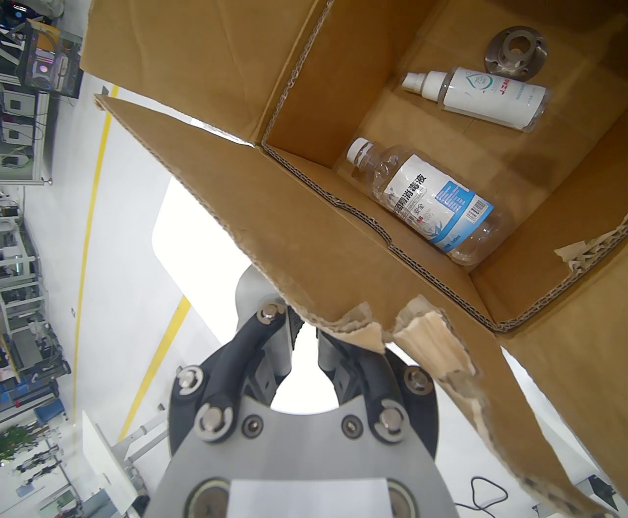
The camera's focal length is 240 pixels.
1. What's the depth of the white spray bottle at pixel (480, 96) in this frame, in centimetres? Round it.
21 centimetres
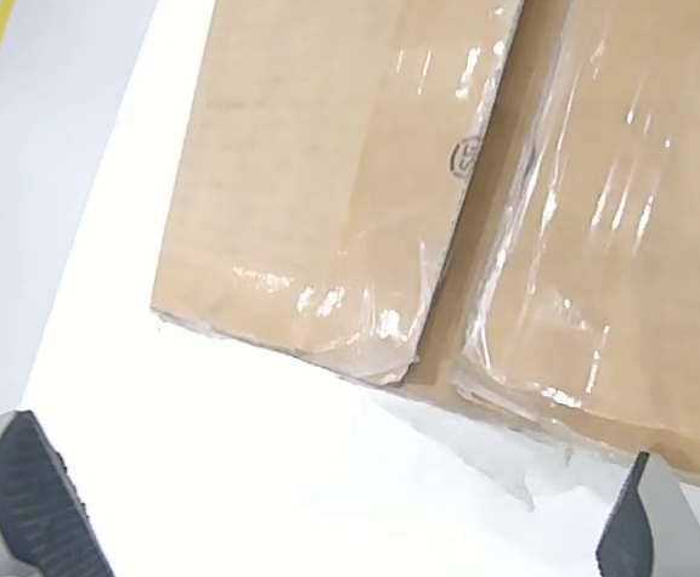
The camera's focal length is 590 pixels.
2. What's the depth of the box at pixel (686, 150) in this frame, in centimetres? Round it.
13 centimetres
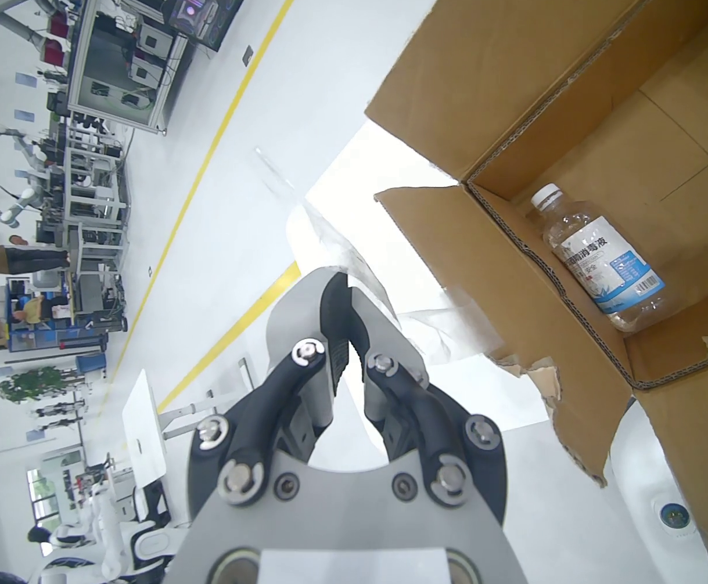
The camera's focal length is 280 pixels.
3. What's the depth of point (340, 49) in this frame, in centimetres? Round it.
134 centimetres
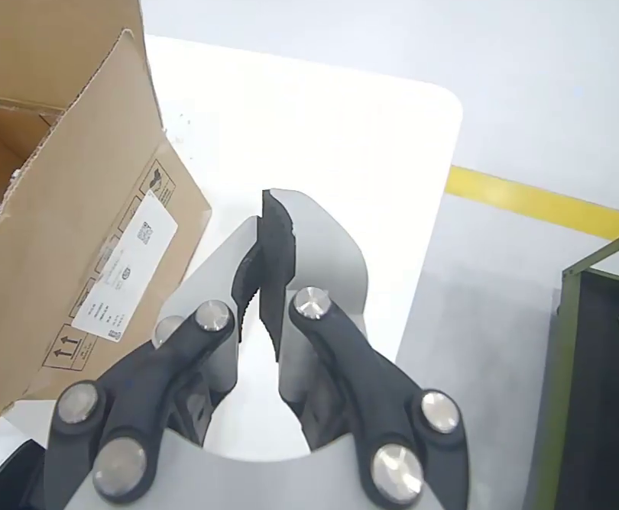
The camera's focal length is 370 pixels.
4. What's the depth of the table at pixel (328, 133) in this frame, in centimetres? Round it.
48 centimetres
